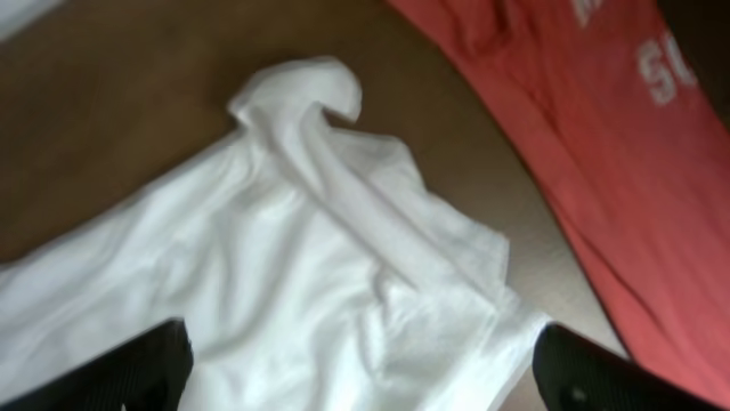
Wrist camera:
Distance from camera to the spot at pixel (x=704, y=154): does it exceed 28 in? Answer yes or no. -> no
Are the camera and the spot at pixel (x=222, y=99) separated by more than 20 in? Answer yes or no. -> no
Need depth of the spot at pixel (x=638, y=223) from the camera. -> 13.5 in
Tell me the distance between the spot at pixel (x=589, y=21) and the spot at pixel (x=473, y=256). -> 9.3 in
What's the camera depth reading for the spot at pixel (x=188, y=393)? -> 12.1 in
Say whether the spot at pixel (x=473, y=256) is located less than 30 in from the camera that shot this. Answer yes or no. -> yes
